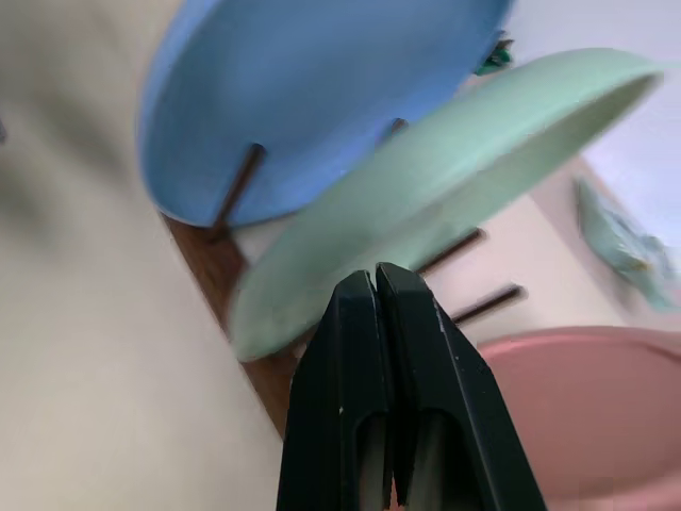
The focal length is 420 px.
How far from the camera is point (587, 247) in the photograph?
49.2 centimetres

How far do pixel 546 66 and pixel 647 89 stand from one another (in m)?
0.07

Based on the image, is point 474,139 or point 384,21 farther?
point 384,21

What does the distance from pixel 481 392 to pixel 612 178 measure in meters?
0.66

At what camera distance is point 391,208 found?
95 millimetres

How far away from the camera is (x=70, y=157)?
0.774 feet

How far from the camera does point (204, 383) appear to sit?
0.722 feet

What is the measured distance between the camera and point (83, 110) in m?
0.25

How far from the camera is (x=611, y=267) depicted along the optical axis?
49.6 cm

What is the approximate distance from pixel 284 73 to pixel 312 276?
0.11 meters

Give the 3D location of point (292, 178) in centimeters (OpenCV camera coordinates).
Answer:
(-2.7, -4.6, 25.4)

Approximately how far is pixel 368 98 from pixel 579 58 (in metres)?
0.14

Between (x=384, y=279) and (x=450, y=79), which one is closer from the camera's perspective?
(x=384, y=279)

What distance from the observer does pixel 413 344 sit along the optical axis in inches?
2.58

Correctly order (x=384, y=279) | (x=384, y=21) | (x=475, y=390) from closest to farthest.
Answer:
(x=475, y=390)
(x=384, y=279)
(x=384, y=21)

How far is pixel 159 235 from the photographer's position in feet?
0.81

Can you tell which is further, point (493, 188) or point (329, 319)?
point (493, 188)

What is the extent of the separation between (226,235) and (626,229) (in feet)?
1.70

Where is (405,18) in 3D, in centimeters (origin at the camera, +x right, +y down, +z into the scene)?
(3.3, -11.5, 20.3)

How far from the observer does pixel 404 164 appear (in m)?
0.10

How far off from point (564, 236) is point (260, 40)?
433mm

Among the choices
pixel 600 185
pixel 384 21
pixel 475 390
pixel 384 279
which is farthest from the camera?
pixel 600 185

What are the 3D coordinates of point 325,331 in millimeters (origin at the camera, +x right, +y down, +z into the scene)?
(-2, 13, 69)
